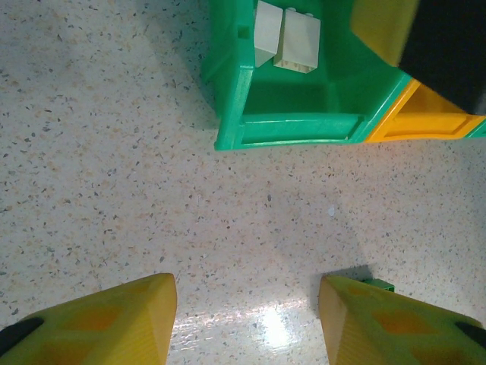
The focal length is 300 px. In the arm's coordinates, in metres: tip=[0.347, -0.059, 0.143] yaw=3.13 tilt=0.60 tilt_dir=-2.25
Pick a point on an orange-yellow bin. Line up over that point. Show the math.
Orange-yellow bin: pixel (425, 122)
Going straight down, the gripper lands at: (176, 227)
Error right in the image ≈ 0.195 m
Error up in the image ≈ 0.083 m
Image right, in the arm's axes = (cos(yaw), sin(yaw)) = (cos(3.13), sin(3.13)) = (-1.000, 0.012)
Image up, in the arm's axes = (-sin(yaw), cos(yaw)) = (-0.012, -1.000)
Move = error right * image right + error up * image up = 0.195 * (-1.000, 0.012) + 0.083 * (-0.012, -1.000) = (-0.196, -0.081) m
New position = tip + move = (0.347, -0.059) + (-0.196, -0.081) = (0.151, -0.140) m
Distance to move = sqrt((-0.196)^2 + (-0.081)^2) = 0.212 m
Lined up before the move (within 0.02 m)? 0.212 >= 0.02, so no
